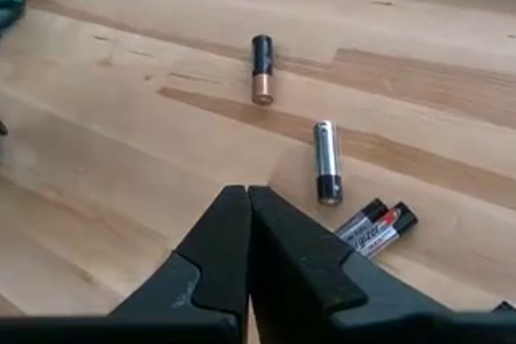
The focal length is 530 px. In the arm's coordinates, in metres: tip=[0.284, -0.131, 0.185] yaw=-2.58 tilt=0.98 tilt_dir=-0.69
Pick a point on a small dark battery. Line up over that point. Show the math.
Small dark battery: pixel (262, 98)
Going straight down, the gripper lands at: (393, 340)
Gap right in the image ≈ -0.055 m
Gap up in the image ≈ 0.151 m
Image right, in the arm's axes = (cos(yaw), sin(yaw)) = (cos(-2.58), sin(-2.58)) = (-0.846, -0.533)
Image up, in the arm's axes = (-sin(yaw), cos(yaw)) = (0.533, -0.846)
Move = gap right × image right + gap up × image up = -0.055 × (-0.846, -0.533) + 0.151 × (0.533, -0.846) = (0.127, -0.098) m
New position = tip + move = (0.284, -0.131) + (0.127, -0.098) = (0.411, -0.229) m
Length of the move = √(0.127² + (-0.098)²) = 0.160 m
Lined up already (within 0.02 m)? 0.160 ≥ 0.02, so no
